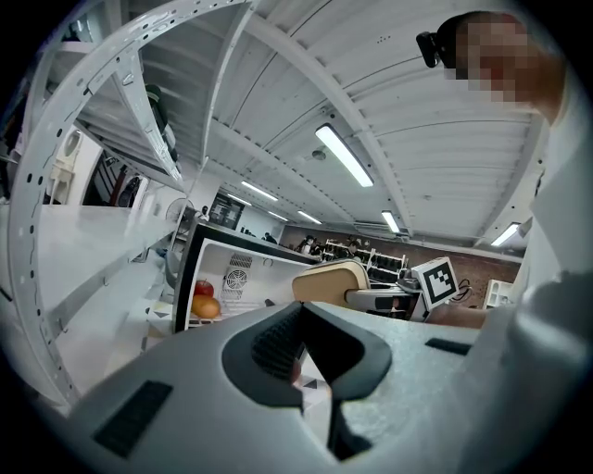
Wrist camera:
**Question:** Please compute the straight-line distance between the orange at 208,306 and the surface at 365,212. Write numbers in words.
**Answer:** Four hundred twenty-six centimetres.

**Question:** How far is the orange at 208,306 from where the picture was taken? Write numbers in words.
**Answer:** Thirty-two centimetres.

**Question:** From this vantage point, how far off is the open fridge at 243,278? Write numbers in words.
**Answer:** Fifty-two centimetres.

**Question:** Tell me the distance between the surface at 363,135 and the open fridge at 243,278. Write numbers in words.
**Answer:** One hundred eighty-four centimetres.

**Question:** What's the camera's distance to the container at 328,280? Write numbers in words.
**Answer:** Twenty-six centimetres.

